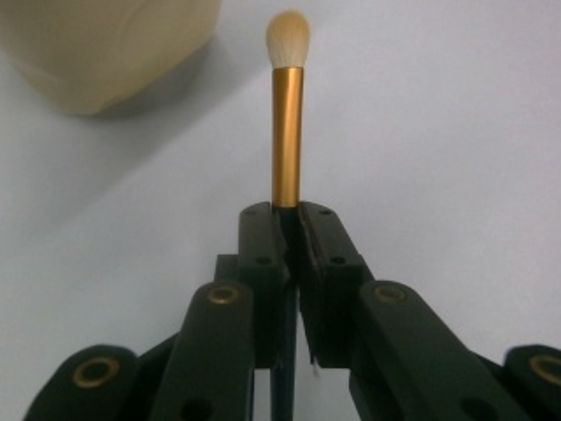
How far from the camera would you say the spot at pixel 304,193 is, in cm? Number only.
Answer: 16.6
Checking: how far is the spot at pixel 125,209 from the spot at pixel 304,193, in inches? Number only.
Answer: 2.9
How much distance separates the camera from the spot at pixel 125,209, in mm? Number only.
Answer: 145
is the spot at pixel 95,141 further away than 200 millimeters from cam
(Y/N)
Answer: N
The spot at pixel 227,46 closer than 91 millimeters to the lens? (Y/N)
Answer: N
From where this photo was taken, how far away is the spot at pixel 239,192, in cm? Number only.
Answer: 15.9
